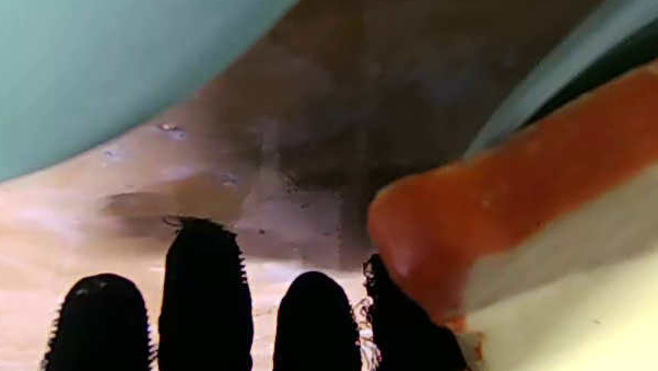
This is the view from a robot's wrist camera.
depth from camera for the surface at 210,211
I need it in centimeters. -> approx. 12.3 cm
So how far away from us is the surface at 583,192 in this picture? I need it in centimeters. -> approx. 6.5 cm
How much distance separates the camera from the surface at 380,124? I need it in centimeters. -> approx. 10.4 cm
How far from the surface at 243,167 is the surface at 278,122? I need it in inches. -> approx. 0.7 in
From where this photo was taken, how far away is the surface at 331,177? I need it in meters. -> approx. 0.120 m
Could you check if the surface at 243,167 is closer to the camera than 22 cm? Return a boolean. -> true
